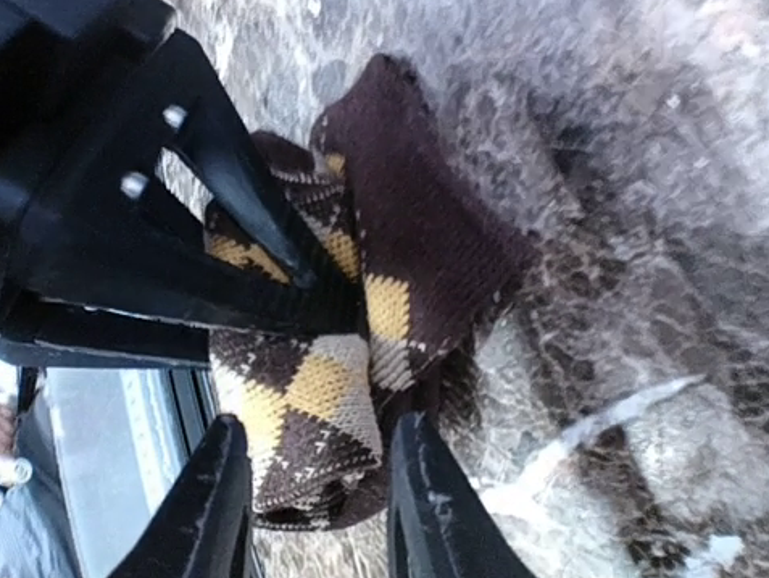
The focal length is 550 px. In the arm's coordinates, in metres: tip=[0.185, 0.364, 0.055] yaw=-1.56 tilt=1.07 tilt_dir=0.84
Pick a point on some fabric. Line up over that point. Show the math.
Fabric: at (320, 404)
Spot straight below the gripper: (506, 392)
Gap right in the picture ≈ -0.024 m
Gap up in the picture ≈ -0.002 m
Picture right, in the arm's axes = (cos(yaw), sin(yaw)) = (cos(-1.56), sin(-1.56)) = (0.011, -1.000)
Picture up, in the arm's axes = (-sin(yaw), cos(yaw)) = (1.000, 0.011)
Move = gap right * picture right + gap up * picture up = -0.024 * (0.011, -1.000) + (-0.002) * (1.000, 0.011) = (-0.002, 0.024) m
Target = tip + move = (0.185, 0.364) + (-0.002, 0.024) = (0.183, 0.388) m
Length of the move = sqrt((-0.002)^2 + 0.024^2) = 0.024 m
Lined up before moving (within 0.02 m)? 0.024 >= 0.02, so no
